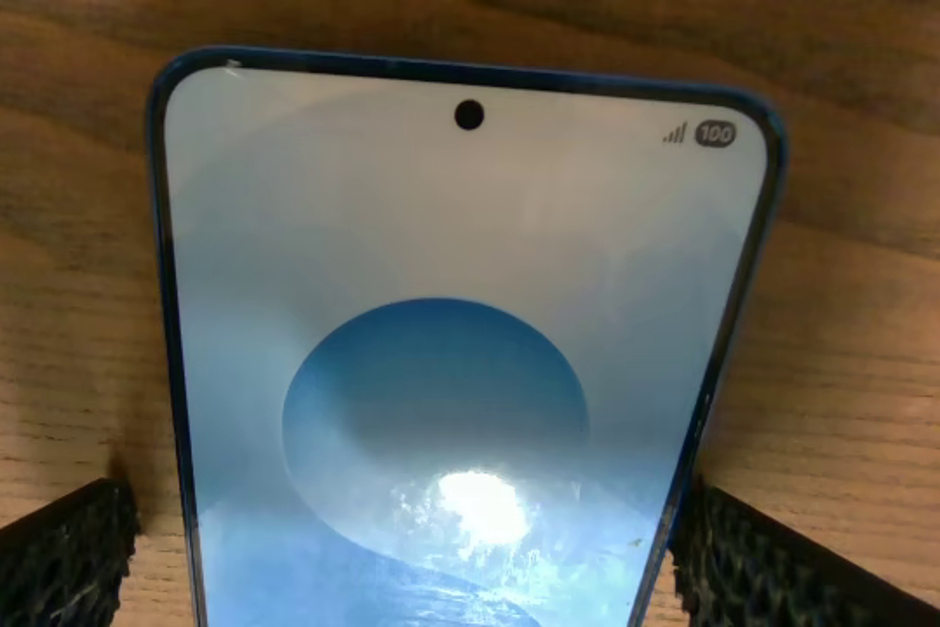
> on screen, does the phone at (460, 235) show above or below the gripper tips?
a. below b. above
b
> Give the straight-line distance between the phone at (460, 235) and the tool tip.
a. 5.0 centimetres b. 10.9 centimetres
a
